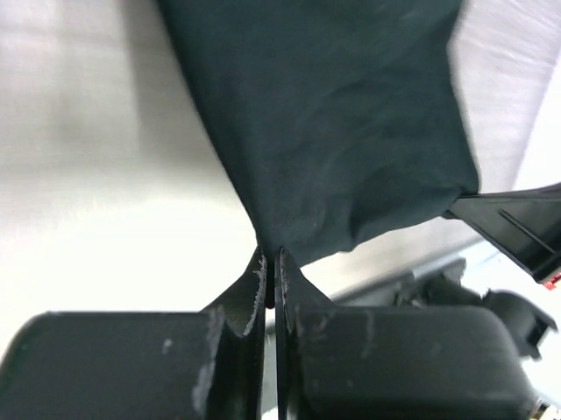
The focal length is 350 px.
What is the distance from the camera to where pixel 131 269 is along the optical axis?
0.752 feet

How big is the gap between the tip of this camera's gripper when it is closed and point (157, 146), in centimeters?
11.3

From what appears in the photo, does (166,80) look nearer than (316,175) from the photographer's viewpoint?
Yes

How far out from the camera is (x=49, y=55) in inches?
6.51

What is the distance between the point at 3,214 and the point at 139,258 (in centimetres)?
7.9

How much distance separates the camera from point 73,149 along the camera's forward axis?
185 millimetres

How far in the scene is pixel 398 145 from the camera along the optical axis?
1.013ft

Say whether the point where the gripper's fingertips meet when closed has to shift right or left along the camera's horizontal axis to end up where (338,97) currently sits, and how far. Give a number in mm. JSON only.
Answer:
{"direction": "right", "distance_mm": 51}

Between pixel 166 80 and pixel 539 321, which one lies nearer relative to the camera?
pixel 166 80

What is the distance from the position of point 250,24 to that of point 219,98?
5.2cm

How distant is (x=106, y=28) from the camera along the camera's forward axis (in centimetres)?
17.6

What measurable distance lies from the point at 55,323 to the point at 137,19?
0.645 ft

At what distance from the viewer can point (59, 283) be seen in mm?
203

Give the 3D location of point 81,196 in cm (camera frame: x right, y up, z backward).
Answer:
(-11.4, 0.9, -19.5)

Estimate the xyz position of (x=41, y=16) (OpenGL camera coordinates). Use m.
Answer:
(-0.112, 0.092, -0.159)

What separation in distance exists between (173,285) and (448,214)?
23.1 centimetres

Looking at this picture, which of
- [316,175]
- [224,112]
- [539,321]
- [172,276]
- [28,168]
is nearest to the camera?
[28,168]

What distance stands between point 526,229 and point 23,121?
338mm

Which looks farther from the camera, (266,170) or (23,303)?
(266,170)

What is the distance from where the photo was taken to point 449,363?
31mm

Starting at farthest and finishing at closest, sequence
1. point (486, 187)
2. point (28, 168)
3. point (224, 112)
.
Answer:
point (486, 187)
point (224, 112)
point (28, 168)

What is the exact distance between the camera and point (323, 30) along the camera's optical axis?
0.839ft

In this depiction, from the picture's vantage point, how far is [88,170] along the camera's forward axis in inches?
7.60

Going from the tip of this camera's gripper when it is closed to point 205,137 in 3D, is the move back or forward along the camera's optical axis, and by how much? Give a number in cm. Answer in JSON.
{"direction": "forward", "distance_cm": 8.1}

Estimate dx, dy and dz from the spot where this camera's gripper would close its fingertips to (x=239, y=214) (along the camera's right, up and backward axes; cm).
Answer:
(-2.9, 1.6, -12.1)

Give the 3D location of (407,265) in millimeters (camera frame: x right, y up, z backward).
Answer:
(179, -76, -487)

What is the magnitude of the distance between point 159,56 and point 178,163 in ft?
0.21
